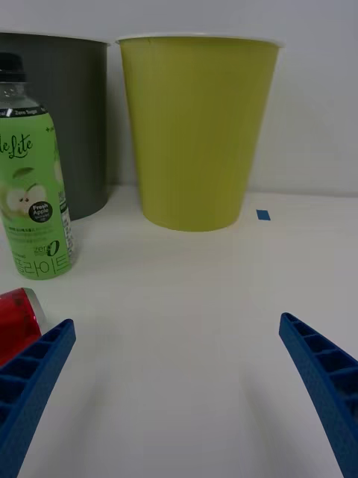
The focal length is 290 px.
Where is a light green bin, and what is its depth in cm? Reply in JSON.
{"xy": [195, 128], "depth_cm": 33.4}
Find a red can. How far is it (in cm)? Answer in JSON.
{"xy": [16, 323], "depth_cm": 19.7}
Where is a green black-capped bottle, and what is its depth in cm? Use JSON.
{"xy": [35, 193], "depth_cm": 26.5}
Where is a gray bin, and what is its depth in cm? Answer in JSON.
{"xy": [73, 123], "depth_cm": 36.3}
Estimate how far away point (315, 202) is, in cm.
51.9
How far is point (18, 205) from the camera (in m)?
0.264
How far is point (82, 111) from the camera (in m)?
0.367
